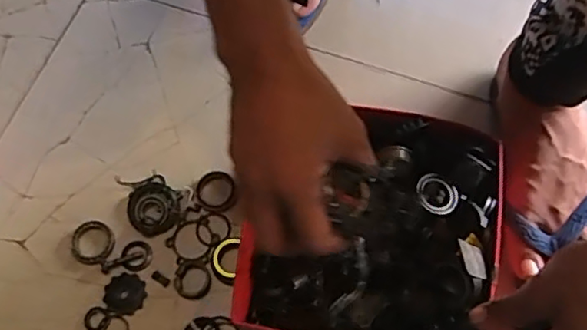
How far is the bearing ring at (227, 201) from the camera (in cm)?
60.4
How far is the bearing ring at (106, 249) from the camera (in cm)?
58.9
